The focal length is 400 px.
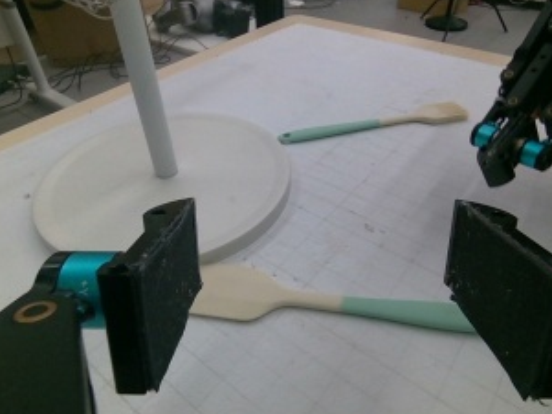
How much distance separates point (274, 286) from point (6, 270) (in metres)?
0.184

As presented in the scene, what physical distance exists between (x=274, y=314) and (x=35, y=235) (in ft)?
0.633

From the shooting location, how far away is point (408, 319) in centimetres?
23.0

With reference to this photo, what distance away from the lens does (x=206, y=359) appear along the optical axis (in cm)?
22.0

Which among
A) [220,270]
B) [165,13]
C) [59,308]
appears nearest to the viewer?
[59,308]

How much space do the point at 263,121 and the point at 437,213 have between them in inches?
8.05

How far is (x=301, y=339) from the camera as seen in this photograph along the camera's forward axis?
0.228 meters

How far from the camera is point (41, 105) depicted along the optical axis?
184.7 centimetres

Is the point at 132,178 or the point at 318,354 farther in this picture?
the point at 132,178

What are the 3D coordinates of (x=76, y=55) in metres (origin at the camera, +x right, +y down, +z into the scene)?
(-1.094, -0.830, 2.177)

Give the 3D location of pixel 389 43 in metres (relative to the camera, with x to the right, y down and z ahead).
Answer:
(0.174, -0.251, 0.600)

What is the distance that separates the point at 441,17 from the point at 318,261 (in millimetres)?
2912

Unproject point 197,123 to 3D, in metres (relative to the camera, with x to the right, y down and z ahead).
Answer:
(-0.079, -0.083, 0.398)

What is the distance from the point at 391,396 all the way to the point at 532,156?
15.5 centimetres

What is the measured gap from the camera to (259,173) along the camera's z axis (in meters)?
0.333

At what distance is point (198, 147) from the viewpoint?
1.198ft

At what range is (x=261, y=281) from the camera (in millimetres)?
259

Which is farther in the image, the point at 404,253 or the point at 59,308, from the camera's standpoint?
the point at 404,253

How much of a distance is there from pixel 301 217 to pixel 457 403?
0.159 metres

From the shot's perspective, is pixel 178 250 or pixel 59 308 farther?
pixel 178 250

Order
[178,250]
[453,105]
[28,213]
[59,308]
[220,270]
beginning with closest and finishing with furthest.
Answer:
1. [59,308]
2. [178,250]
3. [220,270]
4. [28,213]
5. [453,105]

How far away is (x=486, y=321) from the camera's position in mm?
85

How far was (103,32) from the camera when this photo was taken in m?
2.105
